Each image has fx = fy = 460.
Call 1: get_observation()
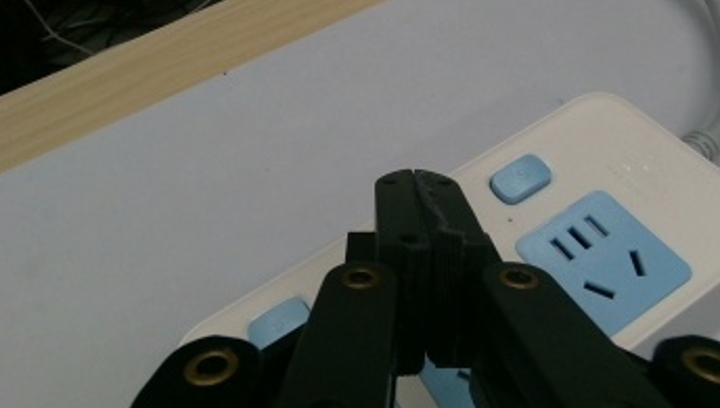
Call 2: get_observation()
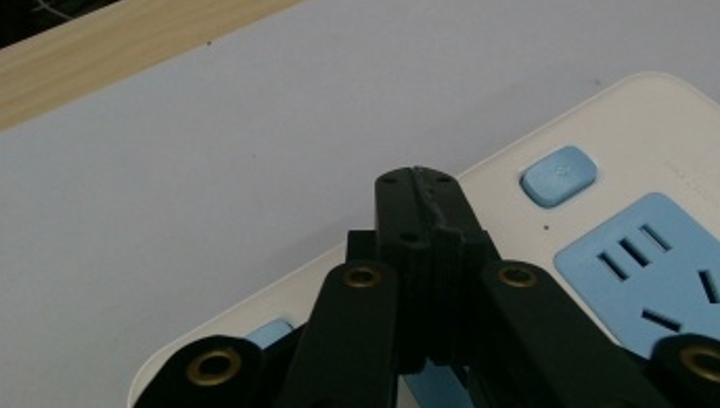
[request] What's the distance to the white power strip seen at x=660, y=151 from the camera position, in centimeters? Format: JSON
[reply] {"result_cm": 11.2}
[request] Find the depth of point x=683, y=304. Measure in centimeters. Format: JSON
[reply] {"result_cm": 9.4}
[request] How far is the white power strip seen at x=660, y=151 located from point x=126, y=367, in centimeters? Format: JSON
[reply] {"result_cm": 16.2}
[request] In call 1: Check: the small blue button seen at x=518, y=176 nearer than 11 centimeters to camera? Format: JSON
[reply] {"result": false}
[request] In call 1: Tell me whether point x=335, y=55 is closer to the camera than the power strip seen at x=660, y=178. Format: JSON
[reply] {"result": false}
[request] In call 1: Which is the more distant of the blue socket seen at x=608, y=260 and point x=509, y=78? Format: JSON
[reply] {"result": "point x=509, y=78"}
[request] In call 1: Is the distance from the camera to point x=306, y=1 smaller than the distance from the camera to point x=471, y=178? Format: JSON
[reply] {"result": false}
